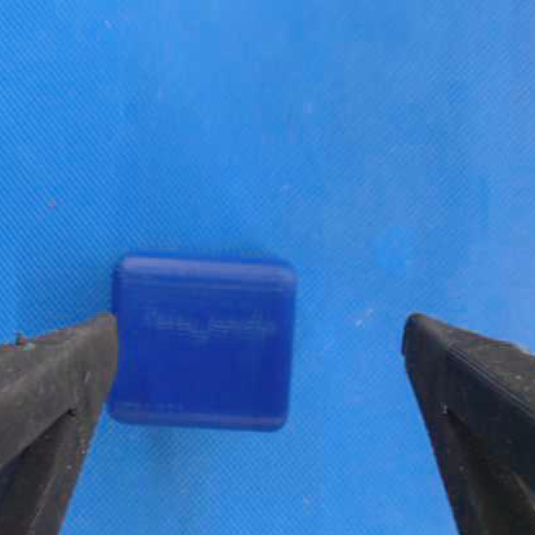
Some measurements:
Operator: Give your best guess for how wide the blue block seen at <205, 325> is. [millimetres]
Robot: 35
